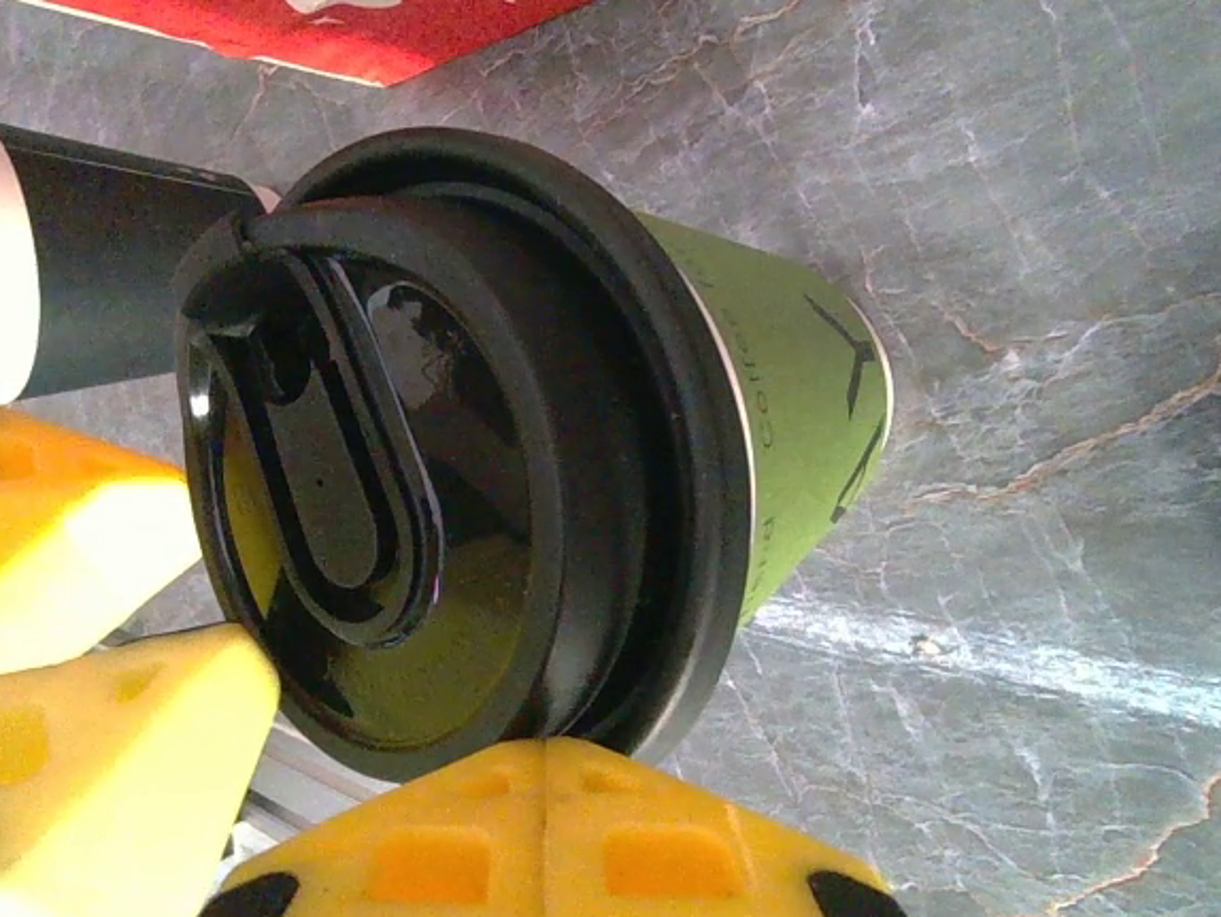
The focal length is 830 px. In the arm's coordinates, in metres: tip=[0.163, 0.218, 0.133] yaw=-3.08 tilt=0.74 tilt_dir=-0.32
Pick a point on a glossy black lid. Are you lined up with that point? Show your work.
Glossy black lid: at (454, 449)
Going straight down, the gripper lands at: (899, 542)
Offset right in the picture ≈ -0.013 m
Offset up in the picture ≈ 0.036 m
Picture right, in the arm's axes = (cos(yaw), sin(yaw)) = (cos(-3.08), sin(-3.08)) = (-0.998, -0.062)
Picture up, in the arm's axes = (-sin(yaw), cos(yaw)) = (0.062, -0.998)
Move = offset right * picture right + offset up * picture up = -0.013 * (-0.998, -0.062) + 0.036 * (0.062, -0.998) = (0.015, -0.035) m
Target = tip + move = (0.163, 0.218) + (0.015, -0.035) = (0.178, 0.183) m
Length of the move = sqrt(0.015^2 + (-0.035)^2) = 0.038 m
Lined up (within 0.02 m)? 0.038 >= 0.02, so no
